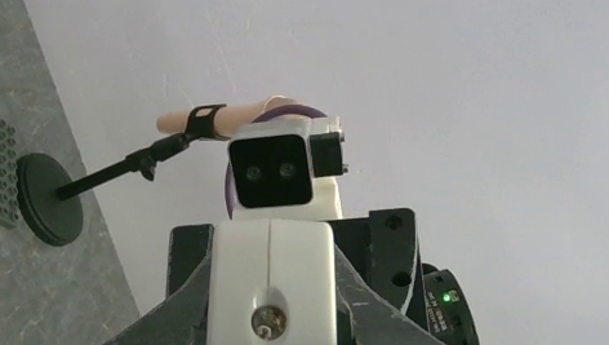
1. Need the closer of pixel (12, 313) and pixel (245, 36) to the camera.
pixel (12, 313)
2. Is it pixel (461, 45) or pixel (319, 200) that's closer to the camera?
pixel (319, 200)
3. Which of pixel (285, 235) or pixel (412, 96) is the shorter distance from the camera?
pixel (285, 235)
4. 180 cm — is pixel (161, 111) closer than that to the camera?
Yes
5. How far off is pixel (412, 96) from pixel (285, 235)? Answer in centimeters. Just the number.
75.7
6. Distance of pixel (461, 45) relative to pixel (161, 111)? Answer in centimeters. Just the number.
45.4
